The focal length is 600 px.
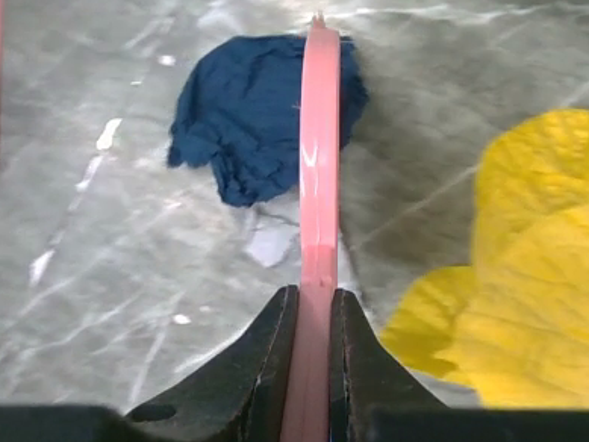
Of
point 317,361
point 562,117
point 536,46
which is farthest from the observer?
point 536,46

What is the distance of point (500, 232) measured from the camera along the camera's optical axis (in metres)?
0.291

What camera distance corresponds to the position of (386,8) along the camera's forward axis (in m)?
0.299

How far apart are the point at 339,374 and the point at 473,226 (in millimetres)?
236

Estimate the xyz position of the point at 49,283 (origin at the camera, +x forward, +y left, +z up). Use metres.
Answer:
(0.353, 0.141, -0.036)

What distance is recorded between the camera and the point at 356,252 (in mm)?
322

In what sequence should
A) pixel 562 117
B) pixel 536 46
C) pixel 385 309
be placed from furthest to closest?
pixel 385 309 > pixel 536 46 > pixel 562 117

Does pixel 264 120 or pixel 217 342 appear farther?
pixel 217 342

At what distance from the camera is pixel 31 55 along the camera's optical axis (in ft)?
1.089

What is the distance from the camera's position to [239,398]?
79 mm

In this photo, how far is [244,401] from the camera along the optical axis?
7.8 centimetres

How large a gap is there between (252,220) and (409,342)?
0.106m

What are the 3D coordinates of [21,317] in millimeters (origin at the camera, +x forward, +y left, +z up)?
(360, 160, -57)

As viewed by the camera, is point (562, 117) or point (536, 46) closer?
point (562, 117)

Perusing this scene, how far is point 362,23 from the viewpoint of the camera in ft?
0.990

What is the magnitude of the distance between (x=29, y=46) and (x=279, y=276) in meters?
0.183

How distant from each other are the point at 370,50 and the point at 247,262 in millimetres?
131

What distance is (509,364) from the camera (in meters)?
0.224

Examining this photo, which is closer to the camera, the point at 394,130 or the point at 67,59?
the point at 394,130

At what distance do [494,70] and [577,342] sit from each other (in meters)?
0.145

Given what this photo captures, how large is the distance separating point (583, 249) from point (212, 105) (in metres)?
0.185

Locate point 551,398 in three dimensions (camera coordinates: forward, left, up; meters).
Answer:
(0.230, -0.103, -0.071)

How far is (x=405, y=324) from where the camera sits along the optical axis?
313mm
